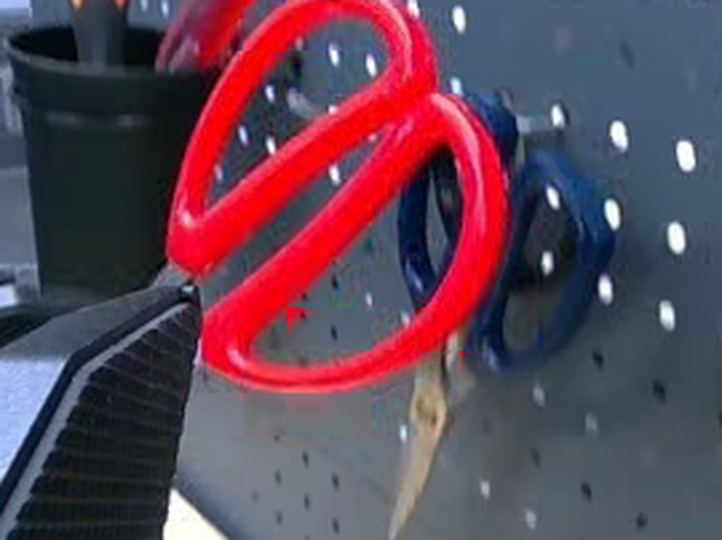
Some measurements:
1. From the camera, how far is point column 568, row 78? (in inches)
11.4
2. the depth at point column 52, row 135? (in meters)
0.401
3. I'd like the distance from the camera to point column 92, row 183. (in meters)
0.405
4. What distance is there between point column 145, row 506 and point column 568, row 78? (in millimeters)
224
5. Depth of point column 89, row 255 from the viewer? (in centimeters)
41.7
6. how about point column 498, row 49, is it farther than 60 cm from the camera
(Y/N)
N.
